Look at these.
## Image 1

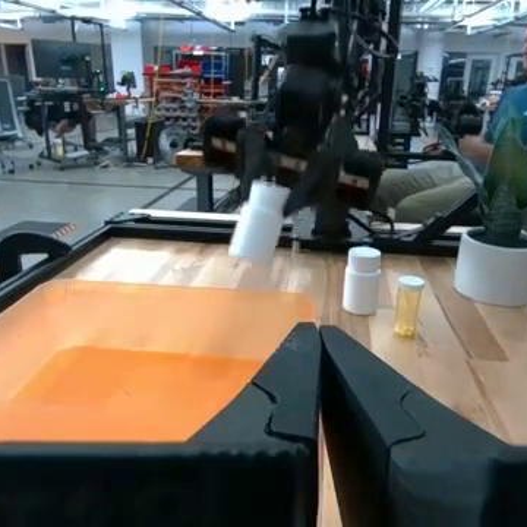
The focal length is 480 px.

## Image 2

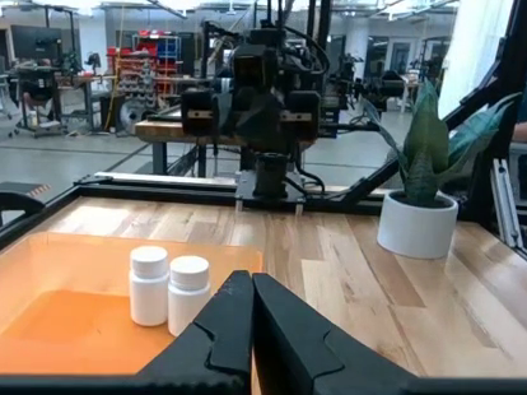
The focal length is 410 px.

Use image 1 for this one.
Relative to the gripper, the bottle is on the right.
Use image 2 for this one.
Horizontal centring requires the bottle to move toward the right.
